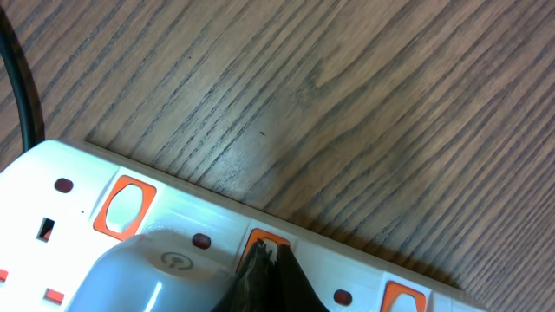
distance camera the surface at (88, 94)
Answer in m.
0.127 m.
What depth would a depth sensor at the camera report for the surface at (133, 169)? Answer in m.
0.111 m.
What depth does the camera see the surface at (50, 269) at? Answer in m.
0.102 m.
